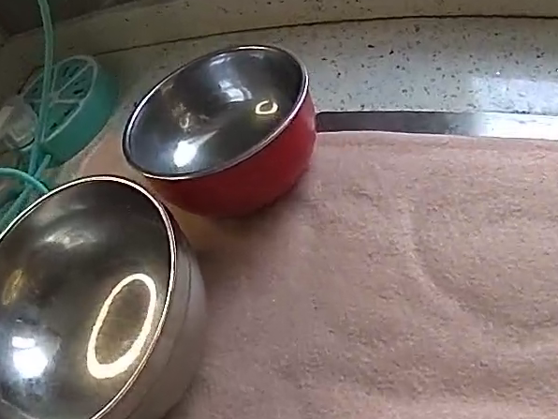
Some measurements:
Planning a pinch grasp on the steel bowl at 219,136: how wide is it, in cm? 10.6
